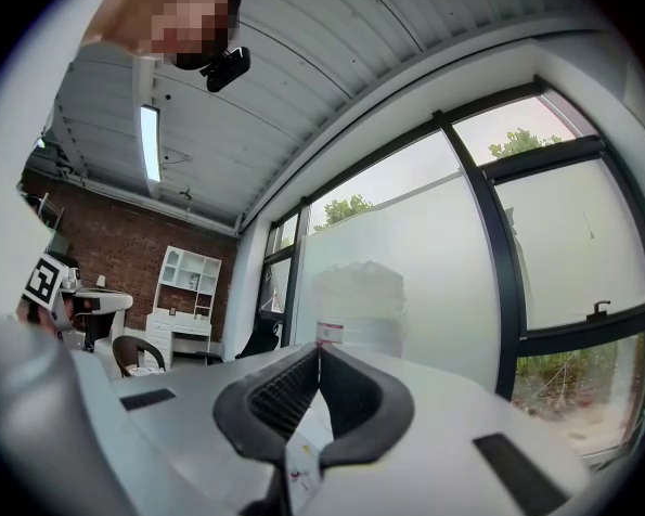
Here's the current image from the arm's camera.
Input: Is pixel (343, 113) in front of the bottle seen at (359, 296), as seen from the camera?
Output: no
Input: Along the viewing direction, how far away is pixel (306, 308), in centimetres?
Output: 153.8 cm
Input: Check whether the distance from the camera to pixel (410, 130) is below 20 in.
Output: no
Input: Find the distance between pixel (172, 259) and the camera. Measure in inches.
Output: 87.4 in
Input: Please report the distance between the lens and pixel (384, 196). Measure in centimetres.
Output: 116.8 cm
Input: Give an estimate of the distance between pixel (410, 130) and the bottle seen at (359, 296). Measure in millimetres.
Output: 1459 mm
